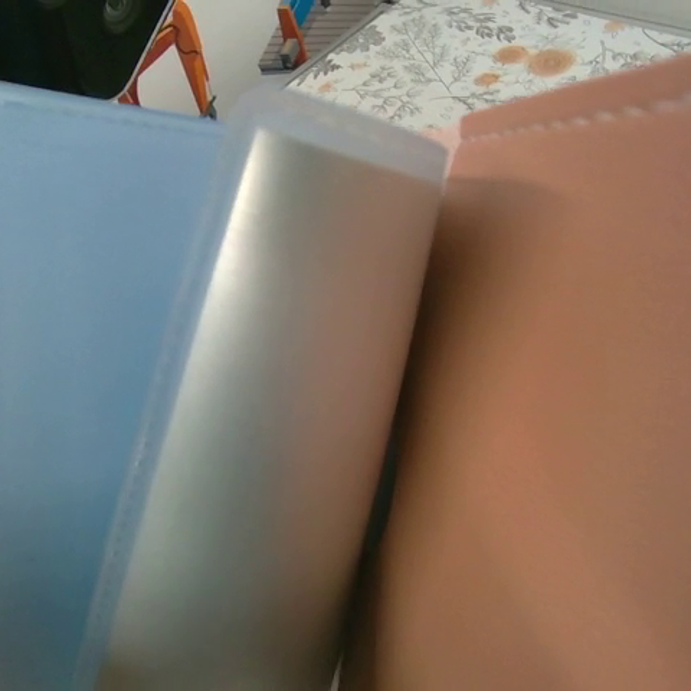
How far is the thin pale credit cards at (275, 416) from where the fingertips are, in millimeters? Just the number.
42
